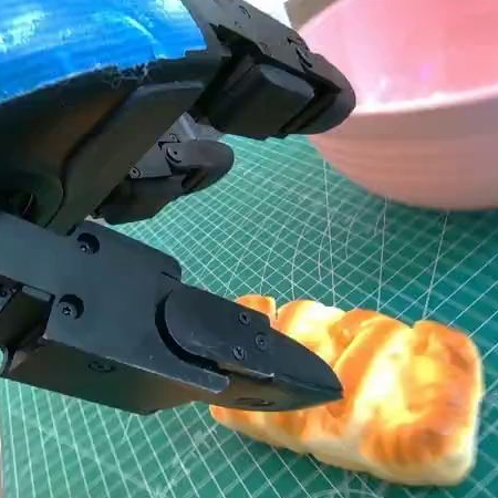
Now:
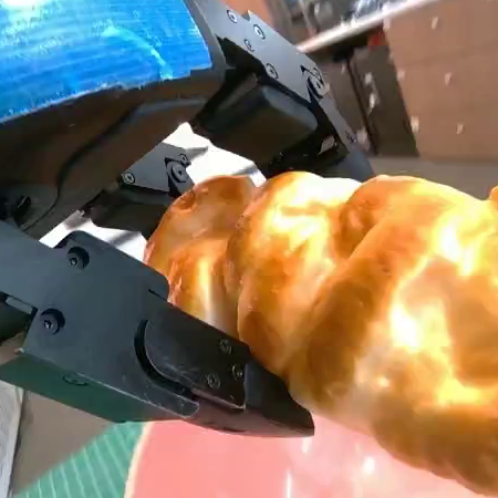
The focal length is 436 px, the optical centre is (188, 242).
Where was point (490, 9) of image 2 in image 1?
out of view
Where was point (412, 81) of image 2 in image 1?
out of view
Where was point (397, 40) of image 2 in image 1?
out of view
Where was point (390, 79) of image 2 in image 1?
out of view
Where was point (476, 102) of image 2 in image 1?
out of view
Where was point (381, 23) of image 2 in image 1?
out of view
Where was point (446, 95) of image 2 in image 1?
out of view
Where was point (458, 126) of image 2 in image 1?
out of view
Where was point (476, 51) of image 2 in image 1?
out of view
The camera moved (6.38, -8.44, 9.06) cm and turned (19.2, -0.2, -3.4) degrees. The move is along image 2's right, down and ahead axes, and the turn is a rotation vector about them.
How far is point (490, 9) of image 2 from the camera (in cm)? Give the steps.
Same point in image 1: out of view, so can't triangulate
Estimated depth ≈ 165.5 cm
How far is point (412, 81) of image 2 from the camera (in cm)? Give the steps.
Same point in image 1: out of view, so can't triangulate
Estimated depth ≈ 215.5 cm
